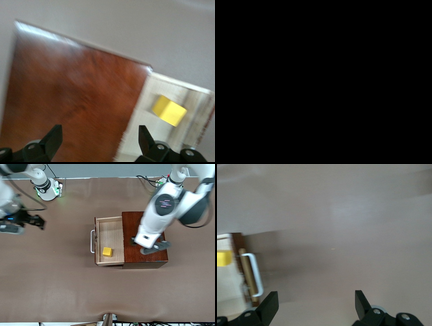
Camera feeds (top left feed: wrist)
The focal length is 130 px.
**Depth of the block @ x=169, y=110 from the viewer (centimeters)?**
Approximately 30.5cm.

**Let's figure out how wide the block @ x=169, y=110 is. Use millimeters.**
Roughly 49mm.

